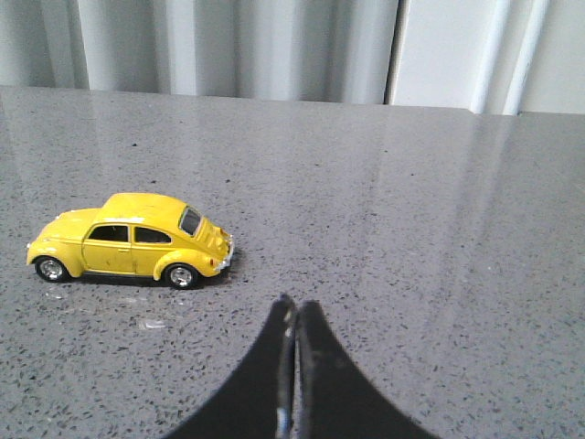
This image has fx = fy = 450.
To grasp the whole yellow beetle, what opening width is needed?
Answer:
4.6 centimeters
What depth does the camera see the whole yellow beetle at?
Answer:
23.5 centimeters
